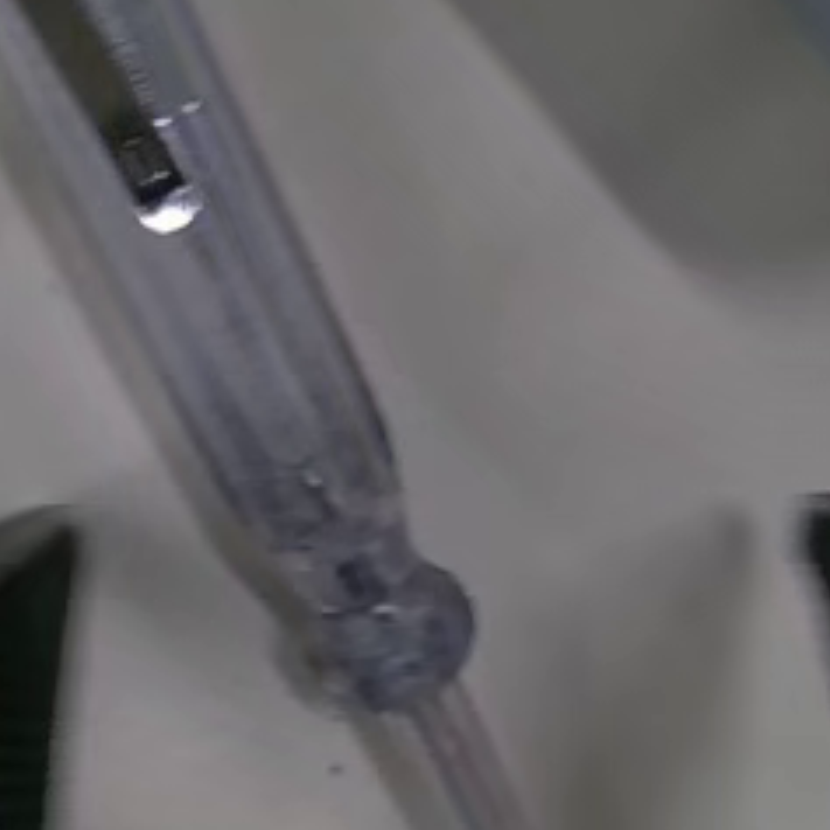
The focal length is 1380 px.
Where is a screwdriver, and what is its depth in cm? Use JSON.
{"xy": [222, 292], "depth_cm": 9.3}
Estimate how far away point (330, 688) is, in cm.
10.8
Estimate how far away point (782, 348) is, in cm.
10.1
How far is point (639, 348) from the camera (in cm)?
10.1
